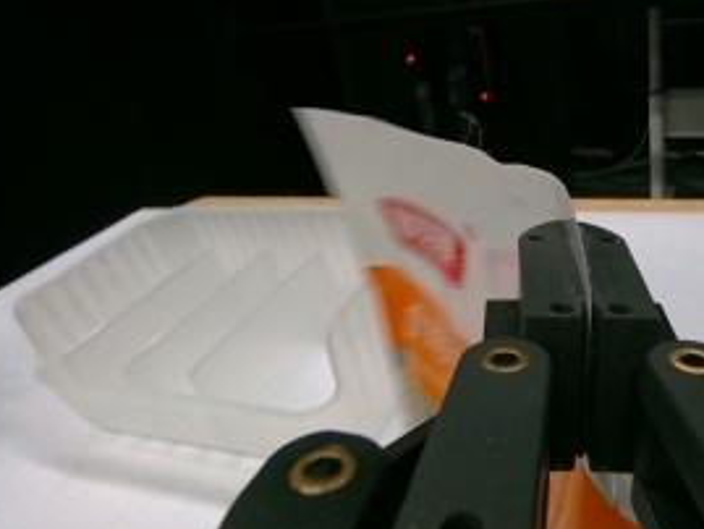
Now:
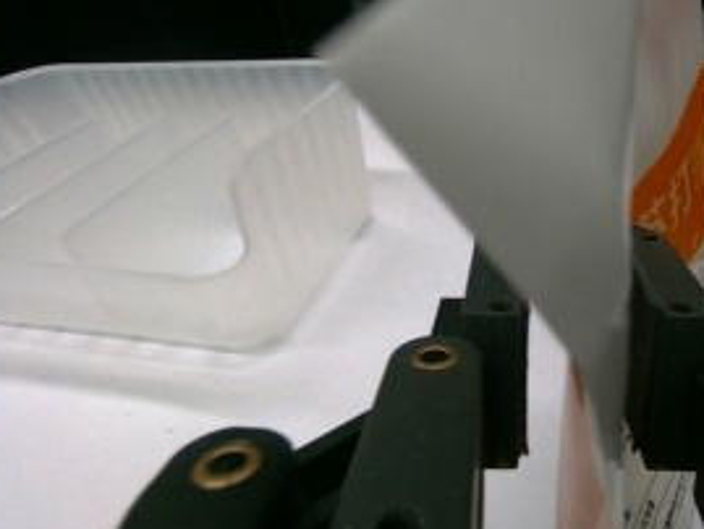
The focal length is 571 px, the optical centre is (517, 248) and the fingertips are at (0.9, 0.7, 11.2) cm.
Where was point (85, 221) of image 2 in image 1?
[207, 356]
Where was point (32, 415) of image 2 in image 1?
[157, 523]
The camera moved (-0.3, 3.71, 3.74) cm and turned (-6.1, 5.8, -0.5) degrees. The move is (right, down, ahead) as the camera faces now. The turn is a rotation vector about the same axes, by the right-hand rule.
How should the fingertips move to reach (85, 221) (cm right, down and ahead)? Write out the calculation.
In image 1: (207, 356)
Lens distortion: small
With the camera's turn undone = (207, 356) rotated by (6.1, -5.8, 0.5) degrees = (132, 296)
Disparity in y = 296 - 221 = 75 px
Pixels from centre = 296 - 248 = 48 px
Depth = (focal length * move down - pixels from centre * move ahead) / disparity = (571 * 3.71 - 48 * 3.74) / 75 = (2118.41 - 179.52) / 75 = 1938.89 / 75 = 25.9 cm
Right of the camera: about -19.8 cm
Down from the camera: about -1.2 cm
Offset = (right, down, depth) - fingertips = (-19.8, -1.2, 25.9) - (0.9, 0.7, 11.2) = (-20.7, -1.9, 14.7) cm
Between the fingers? no
